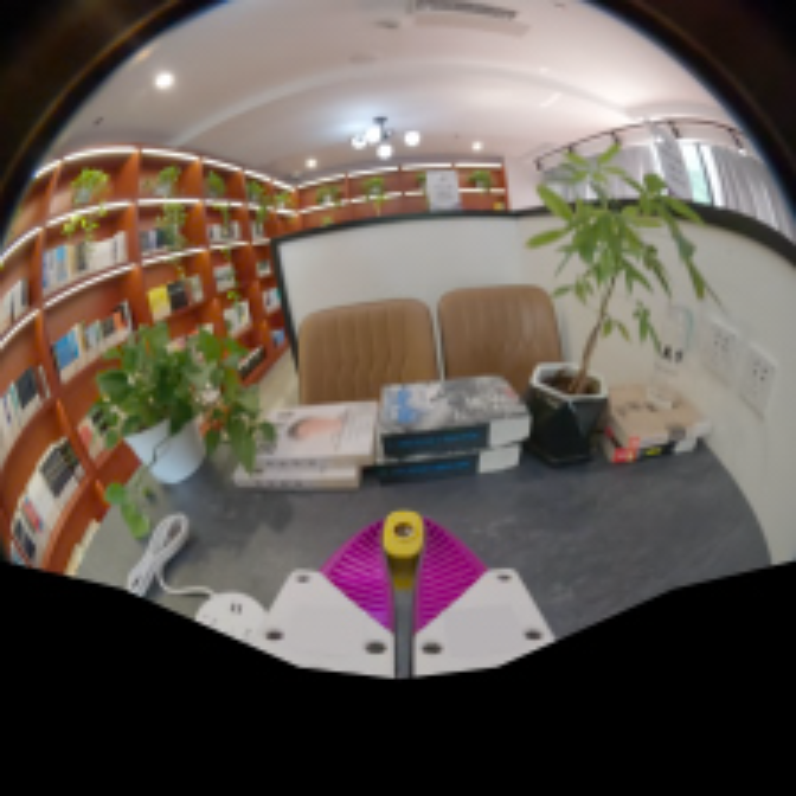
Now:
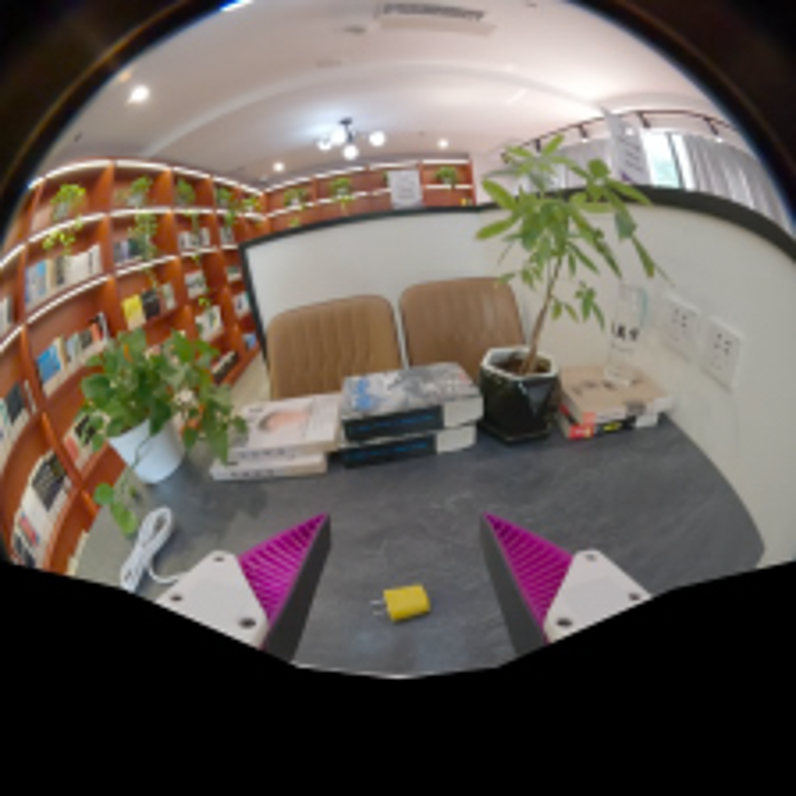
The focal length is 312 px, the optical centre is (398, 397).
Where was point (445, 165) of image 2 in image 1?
[479, 168]
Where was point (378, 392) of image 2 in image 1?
[420, 405]
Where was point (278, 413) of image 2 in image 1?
[310, 421]
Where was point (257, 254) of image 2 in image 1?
[289, 250]
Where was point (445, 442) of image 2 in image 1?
[489, 462]
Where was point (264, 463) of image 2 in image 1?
[292, 474]
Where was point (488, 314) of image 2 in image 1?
[527, 324]
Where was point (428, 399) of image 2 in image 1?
[474, 416]
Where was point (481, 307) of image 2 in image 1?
[520, 316]
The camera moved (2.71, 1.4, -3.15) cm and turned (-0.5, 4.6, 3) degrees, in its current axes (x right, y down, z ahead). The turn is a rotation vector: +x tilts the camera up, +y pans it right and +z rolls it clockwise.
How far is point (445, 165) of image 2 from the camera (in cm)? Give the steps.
Same point in image 1: (479, 168)
Lens distortion: too large to triangulate
Estimated depth ≈ 373.6 cm
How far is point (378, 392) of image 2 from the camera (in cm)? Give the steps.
Same point in image 1: (420, 405)
Lens distortion: small
Corrected for the turn = (420, 405) rotated by (0.5, -4.6, -3) degrees = (395, 402)
Shift in x = 395 - 378 = 17 px
Pixels from centre = 395 - 398 = -3 px
Depth = (focal length × move right - pixels from centre × move ahead) / shift = (312 × 2.71 - (-3) × (-3.15)) / 17 = (845.52 - 9.45) / 17 = 836.07 / 17 = 49.2 cm
